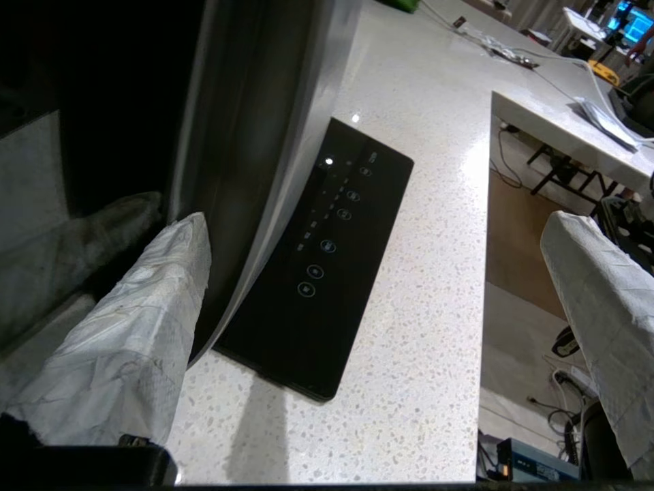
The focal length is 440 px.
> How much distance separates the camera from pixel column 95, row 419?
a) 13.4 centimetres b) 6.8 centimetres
b
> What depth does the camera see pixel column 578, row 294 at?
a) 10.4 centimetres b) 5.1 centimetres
a
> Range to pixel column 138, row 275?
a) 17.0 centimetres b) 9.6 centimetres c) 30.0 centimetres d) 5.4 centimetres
b
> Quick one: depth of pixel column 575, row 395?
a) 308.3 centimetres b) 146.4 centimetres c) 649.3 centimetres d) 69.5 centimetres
b
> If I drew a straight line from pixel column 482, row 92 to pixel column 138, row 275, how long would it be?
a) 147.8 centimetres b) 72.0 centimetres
b
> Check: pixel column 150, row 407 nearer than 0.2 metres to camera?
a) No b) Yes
b
